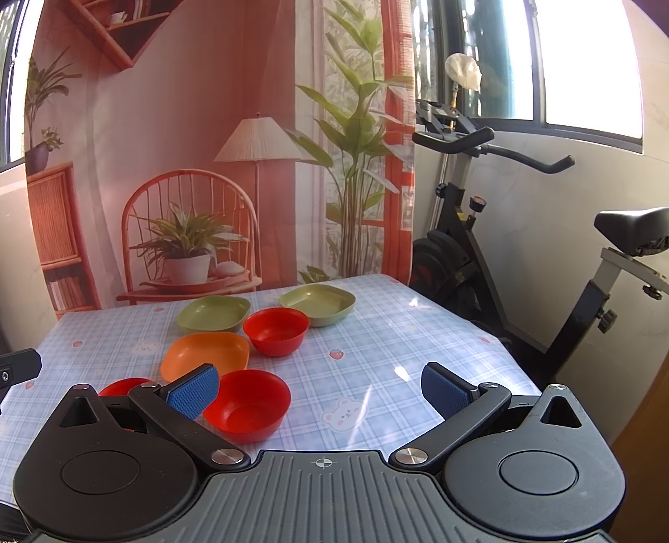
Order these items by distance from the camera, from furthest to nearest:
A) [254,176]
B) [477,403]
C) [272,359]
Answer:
1. [254,176]
2. [272,359]
3. [477,403]

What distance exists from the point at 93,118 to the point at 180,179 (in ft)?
1.125

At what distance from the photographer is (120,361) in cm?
50.1

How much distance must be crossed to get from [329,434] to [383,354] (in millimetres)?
201

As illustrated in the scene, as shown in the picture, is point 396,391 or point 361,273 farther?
point 361,273

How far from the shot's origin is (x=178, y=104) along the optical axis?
0.663 metres

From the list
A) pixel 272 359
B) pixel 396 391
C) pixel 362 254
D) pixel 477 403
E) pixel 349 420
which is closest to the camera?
pixel 477 403

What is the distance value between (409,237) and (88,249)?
101.9cm

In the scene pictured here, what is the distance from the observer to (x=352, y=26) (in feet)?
2.229

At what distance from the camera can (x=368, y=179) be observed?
35.64 inches

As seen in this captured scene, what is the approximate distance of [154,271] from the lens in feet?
2.751

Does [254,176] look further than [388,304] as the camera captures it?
Yes

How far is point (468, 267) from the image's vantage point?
0.901m

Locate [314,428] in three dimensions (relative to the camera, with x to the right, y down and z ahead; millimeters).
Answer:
(-6, 183, 392)

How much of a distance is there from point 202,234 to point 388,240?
1.885 feet

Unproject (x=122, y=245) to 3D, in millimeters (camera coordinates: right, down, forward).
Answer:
(-574, -135, 778)

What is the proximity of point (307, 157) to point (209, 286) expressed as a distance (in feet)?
1.562

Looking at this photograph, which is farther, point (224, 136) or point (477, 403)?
point (224, 136)

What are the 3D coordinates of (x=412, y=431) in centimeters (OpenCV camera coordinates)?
(12.4, 18.7, 37.8)

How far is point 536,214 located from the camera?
2.911ft

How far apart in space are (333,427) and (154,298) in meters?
0.729

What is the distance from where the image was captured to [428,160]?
125.2 centimetres

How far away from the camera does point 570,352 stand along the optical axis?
0.560 meters
